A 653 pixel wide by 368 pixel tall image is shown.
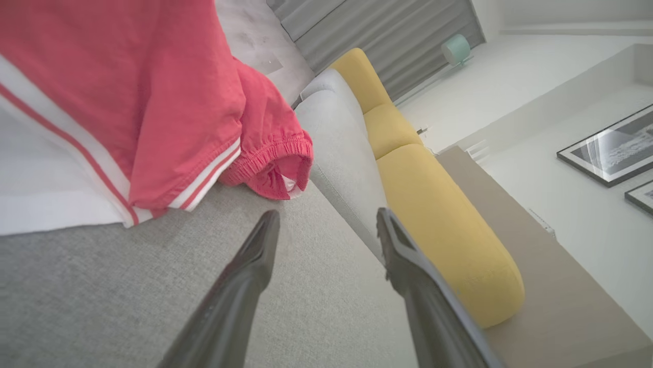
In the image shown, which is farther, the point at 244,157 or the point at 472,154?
the point at 472,154

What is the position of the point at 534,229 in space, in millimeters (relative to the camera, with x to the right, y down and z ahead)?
(918, 153, 1069)

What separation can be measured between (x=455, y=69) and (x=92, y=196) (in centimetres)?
384.8

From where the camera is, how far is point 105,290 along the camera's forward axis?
5.21 inches

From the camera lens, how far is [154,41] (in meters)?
0.138

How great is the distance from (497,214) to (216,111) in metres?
1.432

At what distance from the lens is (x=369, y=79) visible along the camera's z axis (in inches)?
105.82

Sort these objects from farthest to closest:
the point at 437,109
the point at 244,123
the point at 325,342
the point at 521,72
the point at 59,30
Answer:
the point at 437,109 → the point at 521,72 → the point at 325,342 → the point at 244,123 → the point at 59,30

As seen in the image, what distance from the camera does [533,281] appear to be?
36.26 inches

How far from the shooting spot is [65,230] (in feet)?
0.422

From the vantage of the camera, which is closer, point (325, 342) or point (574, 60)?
point (325, 342)

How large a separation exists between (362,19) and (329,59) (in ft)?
2.034

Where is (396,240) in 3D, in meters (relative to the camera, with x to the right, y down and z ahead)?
(0.024, 0.015, 0.085)

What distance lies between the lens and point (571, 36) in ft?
6.777

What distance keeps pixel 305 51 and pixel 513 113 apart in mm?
2661

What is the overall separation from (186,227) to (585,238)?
5.257 ft

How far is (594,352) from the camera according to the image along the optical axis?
2.232ft

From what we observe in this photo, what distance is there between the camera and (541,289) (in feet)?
2.904

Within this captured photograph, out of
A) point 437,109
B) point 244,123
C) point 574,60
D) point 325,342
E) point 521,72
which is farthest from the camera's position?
point 437,109

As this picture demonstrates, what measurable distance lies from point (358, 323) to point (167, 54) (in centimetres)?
34.1

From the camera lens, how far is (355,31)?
321.9cm

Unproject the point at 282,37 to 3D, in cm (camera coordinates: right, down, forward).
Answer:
(-49.8, -180.0, 280.9)

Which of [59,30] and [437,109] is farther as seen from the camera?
[437,109]
